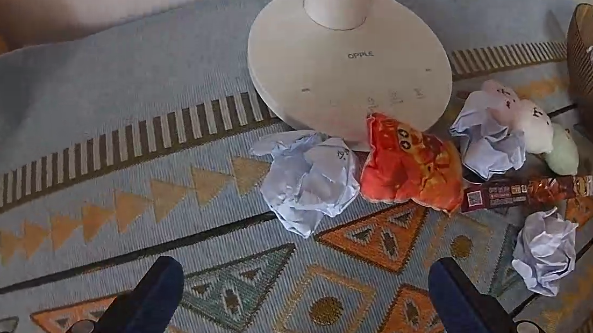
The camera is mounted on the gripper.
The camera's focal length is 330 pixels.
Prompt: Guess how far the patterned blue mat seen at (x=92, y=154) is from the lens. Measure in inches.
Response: about 7.5 in

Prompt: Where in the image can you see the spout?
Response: I can't see the spout here.

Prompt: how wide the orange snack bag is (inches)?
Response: about 1.6 in

